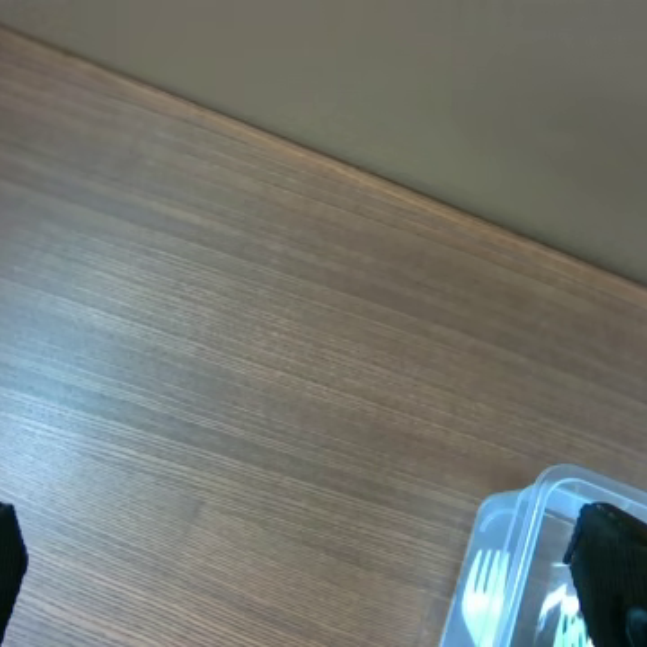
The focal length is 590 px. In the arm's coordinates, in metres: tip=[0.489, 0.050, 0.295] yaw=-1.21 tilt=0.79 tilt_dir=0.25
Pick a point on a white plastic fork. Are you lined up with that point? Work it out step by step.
White plastic fork: pixel (484, 595)
Going straight down, the gripper lands at: (249, 524)
Error right in the picture ≈ 0.157 m
Error up in the picture ≈ -0.044 m
Picture right, in the arm's axes = (cos(yaw), sin(yaw)) = (cos(-1.21), sin(-1.21)) = (0.353, -0.936)
Picture up, in the arm's axes = (-sin(yaw), cos(yaw)) = (0.936, 0.353)
Move = error right · picture right + error up · picture up = 0.157 · (0.353, -0.936) + (-0.044) · (0.936, 0.353) = (0.014, -0.162) m
New position = tip + move = (0.489, 0.050) + (0.014, -0.162) = (0.503, -0.112) m
Length of the move = √(0.014² + (-0.162)²) = 0.163 m
Lined up (within 0.02 m)? 0.163 ≥ 0.02, so no
